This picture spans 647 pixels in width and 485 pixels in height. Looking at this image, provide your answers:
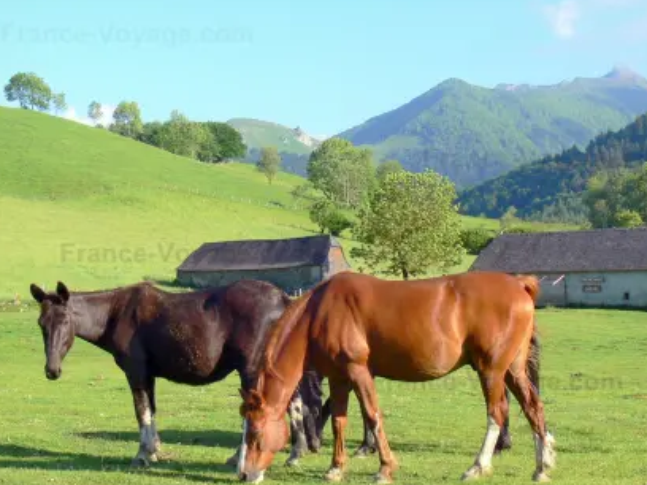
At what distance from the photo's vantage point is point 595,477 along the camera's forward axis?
1151 centimetres

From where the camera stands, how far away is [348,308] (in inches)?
458

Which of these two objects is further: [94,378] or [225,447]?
[94,378]

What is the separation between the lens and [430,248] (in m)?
71.3

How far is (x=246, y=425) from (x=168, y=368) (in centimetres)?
280

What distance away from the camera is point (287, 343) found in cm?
1142

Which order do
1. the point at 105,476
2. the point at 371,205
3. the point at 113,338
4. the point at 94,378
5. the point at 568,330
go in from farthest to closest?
the point at 371,205
the point at 568,330
the point at 94,378
the point at 113,338
the point at 105,476

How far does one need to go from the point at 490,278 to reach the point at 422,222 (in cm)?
6017

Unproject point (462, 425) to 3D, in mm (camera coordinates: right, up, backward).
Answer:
(2653, -3503, -17134)

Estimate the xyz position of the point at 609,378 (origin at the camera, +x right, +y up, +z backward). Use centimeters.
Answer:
(870, -412, -2718)

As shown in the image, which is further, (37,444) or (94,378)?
(94,378)

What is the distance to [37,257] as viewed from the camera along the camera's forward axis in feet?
251

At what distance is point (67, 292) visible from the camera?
1344cm

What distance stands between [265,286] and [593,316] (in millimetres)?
47328

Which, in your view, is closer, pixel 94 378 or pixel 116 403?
pixel 116 403

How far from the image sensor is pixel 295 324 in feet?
37.9

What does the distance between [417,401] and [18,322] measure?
3073 centimetres

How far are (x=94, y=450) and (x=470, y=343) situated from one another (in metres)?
6.34

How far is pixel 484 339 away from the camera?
1169 cm

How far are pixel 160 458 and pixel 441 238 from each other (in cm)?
6046

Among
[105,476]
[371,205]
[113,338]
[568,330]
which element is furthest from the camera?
[371,205]

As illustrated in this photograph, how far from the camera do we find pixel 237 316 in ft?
43.4

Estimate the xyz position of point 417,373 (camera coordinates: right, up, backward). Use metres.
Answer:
(1.24, -1.71, -11.75)
